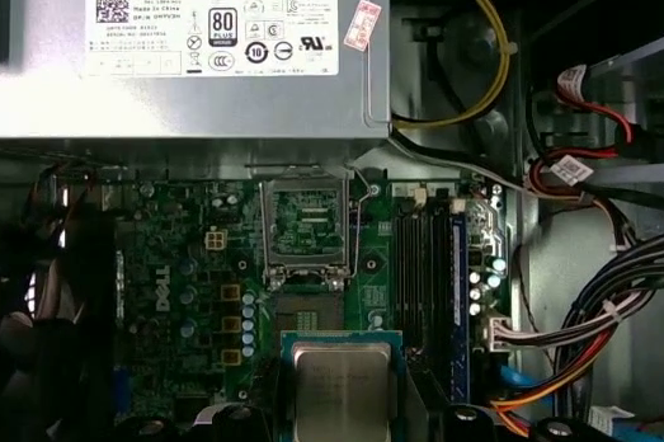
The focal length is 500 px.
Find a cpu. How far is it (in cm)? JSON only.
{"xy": [342, 394], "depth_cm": 15.0}
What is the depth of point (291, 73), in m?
0.15
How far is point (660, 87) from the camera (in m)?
0.26
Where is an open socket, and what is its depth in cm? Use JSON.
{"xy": [304, 230], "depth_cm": 29.2}
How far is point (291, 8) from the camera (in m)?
0.15
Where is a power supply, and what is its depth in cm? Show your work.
Location: (188, 9)
Endpoints: (11, 10), (388, 11)
Size in pixels = sqrt((388 - 11)^2 + (11 - 10)^2) = 377 px
Physical size ≈ 11.6 cm
Distance from the camera = focal length * physical size / size in pixels = 500 * 11.6 / 377 = 15.4 cm
